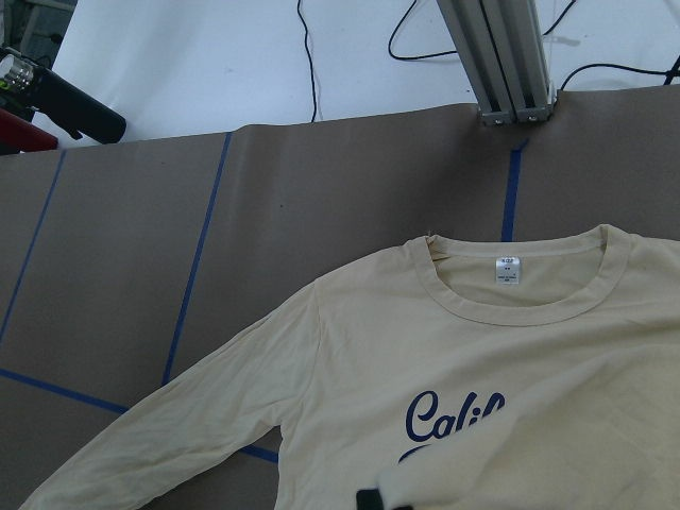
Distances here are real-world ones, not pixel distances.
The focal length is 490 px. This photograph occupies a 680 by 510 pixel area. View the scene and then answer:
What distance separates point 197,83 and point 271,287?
0.55 m

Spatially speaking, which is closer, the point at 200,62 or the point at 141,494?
the point at 141,494

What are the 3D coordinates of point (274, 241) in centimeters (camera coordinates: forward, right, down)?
(60.5, -8.2, -1.5)

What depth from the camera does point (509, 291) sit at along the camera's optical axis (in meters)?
0.46

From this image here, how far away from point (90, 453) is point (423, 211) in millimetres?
525

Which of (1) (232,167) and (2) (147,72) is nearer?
(1) (232,167)

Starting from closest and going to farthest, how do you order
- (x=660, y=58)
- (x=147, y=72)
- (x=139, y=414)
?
(x=660, y=58) → (x=139, y=414) → (x=147, y=72)

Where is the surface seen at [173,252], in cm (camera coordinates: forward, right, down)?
(68.3, -23.3, -0.2)

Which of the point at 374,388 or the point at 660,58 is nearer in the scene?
the point at 374,388

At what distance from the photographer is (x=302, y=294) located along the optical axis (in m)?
0.56

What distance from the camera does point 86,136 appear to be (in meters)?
1.02

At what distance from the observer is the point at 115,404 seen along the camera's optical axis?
648mm

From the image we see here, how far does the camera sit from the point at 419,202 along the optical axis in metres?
0.53

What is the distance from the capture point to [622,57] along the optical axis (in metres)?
0.57

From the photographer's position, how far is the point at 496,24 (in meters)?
0.38

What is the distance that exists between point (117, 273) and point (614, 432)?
65.3 cm

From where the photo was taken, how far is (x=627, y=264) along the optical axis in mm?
414

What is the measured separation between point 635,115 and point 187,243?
0.54 meters

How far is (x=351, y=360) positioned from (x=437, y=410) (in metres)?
0.10

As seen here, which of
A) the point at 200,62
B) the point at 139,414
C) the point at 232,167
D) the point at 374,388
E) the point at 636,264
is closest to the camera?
the point at 636,264

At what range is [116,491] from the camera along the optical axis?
594mm

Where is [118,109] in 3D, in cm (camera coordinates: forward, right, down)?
(103.8, -47.1, -30.4)

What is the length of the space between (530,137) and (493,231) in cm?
10.2
